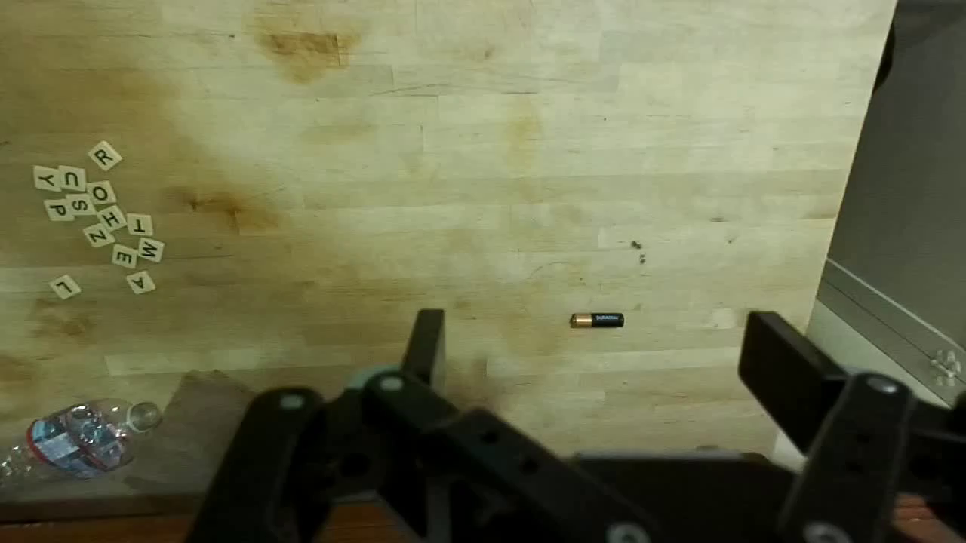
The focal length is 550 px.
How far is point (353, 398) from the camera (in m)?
0.118
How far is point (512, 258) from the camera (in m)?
0.514
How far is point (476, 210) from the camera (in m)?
0.492
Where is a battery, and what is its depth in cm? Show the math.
Pixel: (598, 321)
Edges: (570, 320), (624, 320)
Apparent span = 624 − 570 = 54 px
Real span ≈ 5.4 cm
Distance from the camera = focal length × real span ÷ apparent span = 550 × 5.4 ÷ 54 = 55.0 cm
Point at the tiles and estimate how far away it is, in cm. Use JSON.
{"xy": [112, 217], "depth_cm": 47.1}
